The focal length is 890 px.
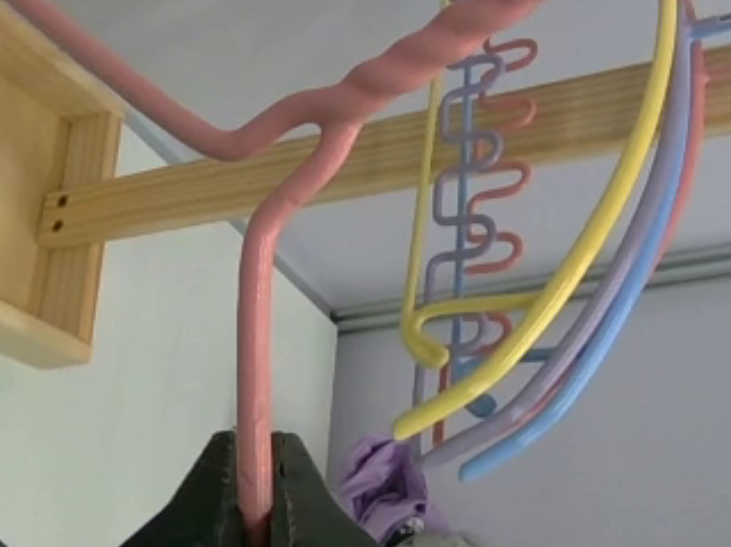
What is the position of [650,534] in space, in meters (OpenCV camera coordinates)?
(0.301, 0.279, 0.974)

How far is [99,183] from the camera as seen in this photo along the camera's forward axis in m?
0.691

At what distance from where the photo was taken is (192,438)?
855mm

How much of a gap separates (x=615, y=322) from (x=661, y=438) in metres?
0.671

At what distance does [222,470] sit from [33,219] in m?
0.635

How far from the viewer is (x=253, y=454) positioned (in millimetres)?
121

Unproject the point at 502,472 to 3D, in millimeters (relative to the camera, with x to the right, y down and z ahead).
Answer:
(159, 236, 1066)

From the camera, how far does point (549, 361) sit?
0.389 meters

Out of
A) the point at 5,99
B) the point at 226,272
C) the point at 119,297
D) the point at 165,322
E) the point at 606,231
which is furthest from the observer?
the point at 226,272

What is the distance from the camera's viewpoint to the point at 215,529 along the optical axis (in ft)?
0.308

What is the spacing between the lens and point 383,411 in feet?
3.817

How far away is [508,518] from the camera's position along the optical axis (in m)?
1.041

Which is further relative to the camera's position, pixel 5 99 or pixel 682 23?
pixel 5 99

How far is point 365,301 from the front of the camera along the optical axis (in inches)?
47.47

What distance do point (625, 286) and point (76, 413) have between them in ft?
1.573

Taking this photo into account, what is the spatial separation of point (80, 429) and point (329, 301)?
53.4 cm

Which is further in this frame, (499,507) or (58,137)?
(499,507)

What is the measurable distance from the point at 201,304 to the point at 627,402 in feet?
1.631

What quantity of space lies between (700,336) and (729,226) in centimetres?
12.4

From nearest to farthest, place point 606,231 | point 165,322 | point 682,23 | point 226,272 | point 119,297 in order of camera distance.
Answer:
point 606,231, point 682,23, point 119,297, point 165,322, point 226,272

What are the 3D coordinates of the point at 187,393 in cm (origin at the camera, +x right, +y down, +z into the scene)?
(-17.6, 11.8, 86.0)

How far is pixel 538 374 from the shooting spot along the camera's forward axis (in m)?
0.388

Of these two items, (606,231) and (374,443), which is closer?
(606,231)
